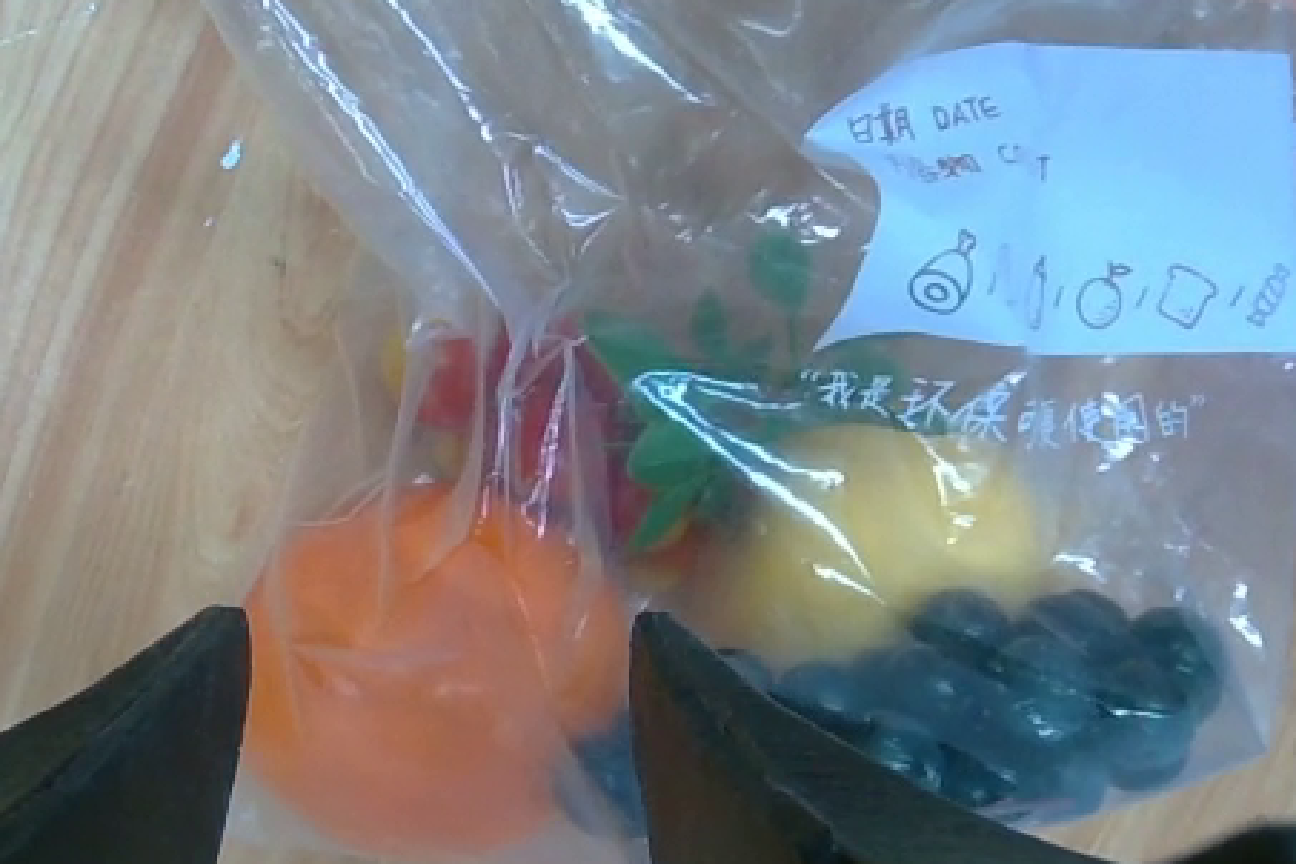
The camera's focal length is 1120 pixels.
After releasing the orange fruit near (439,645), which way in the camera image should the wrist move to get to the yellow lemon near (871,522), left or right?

right

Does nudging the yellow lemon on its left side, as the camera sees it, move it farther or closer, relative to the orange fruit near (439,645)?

farther

